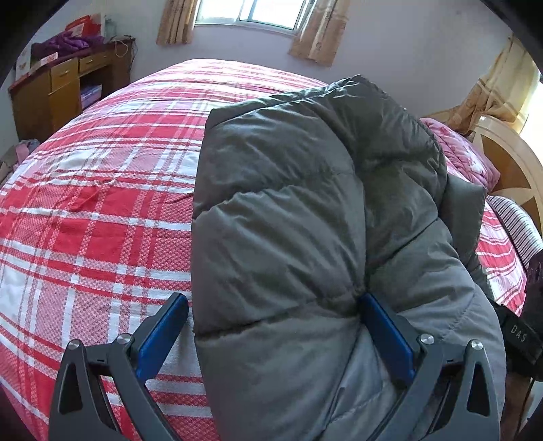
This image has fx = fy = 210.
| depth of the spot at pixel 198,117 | 0.253 m. |
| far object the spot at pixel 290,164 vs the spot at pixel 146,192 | The spot at pixel 146,192. |
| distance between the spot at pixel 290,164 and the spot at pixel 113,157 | 0.194 m. |
